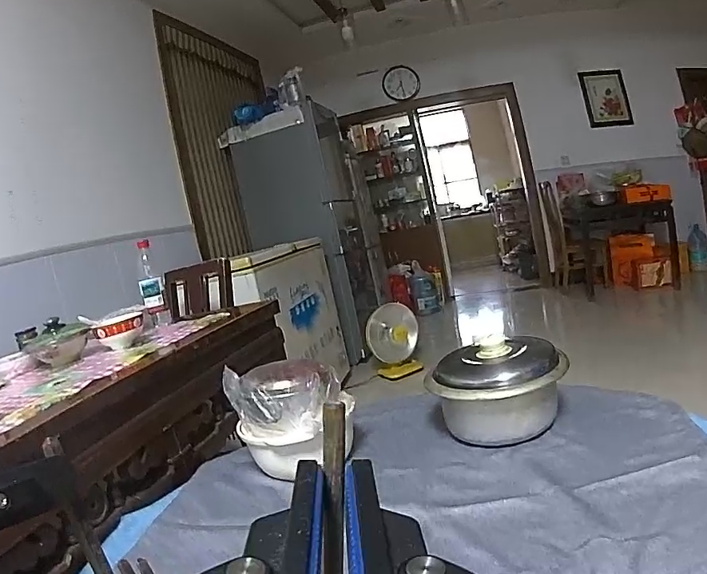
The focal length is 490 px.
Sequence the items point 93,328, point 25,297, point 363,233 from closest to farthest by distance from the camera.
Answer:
point 93,328
point 25,297
point 363,233

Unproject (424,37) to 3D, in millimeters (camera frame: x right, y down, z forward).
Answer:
(735, -2540, 4493)

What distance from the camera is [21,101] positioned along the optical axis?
1586mm

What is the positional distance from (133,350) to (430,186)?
4341 mm

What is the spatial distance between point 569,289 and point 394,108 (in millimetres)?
2429

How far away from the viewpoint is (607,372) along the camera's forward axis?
2241 mm

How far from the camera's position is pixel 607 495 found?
474 mm

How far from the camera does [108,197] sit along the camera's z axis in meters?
2.090

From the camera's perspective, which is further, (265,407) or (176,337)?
(176,337)

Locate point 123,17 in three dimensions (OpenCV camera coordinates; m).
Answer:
(-1.285, -1.608, 2.313)

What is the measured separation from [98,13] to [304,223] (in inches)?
74.26

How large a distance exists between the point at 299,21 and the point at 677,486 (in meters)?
4.313

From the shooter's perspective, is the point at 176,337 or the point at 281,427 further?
the point at 176,337

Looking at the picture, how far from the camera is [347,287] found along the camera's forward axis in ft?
10.519

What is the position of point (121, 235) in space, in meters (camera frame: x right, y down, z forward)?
(-1.093, -0.270, 2.149)

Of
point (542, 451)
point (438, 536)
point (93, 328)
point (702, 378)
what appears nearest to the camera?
point (438, 536)

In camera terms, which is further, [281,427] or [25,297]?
[25,297]

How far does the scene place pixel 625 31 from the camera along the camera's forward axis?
395.0 centimetres

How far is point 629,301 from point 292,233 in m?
2.603

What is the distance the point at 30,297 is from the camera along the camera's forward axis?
1556 mm

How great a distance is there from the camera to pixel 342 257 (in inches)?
127.06

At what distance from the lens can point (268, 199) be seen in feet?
10.709

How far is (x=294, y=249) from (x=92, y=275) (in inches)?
40.17
